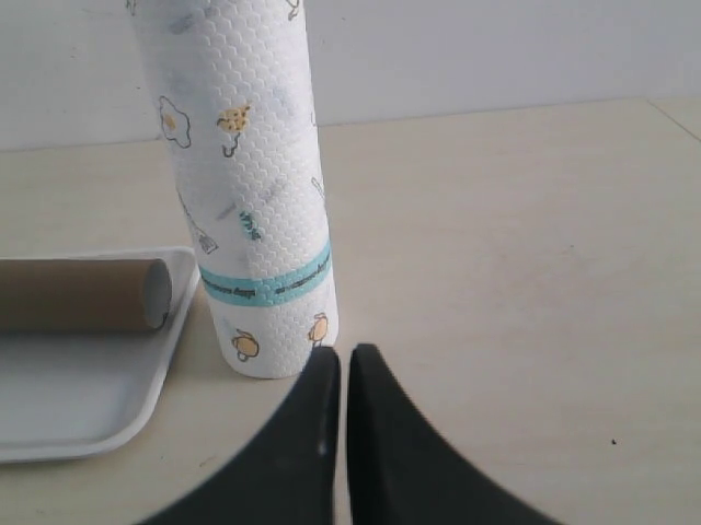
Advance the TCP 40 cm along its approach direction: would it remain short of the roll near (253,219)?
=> No.
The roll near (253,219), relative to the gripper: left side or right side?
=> Left.
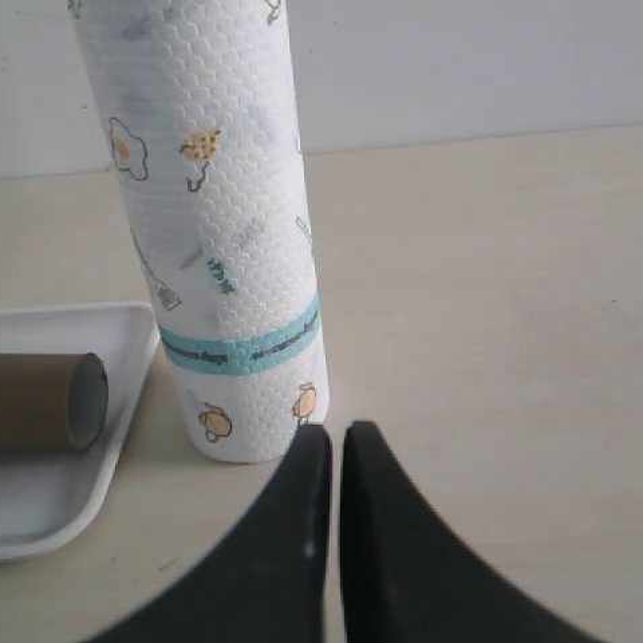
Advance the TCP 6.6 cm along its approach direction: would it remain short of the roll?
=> Yes.
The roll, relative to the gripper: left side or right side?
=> Left.
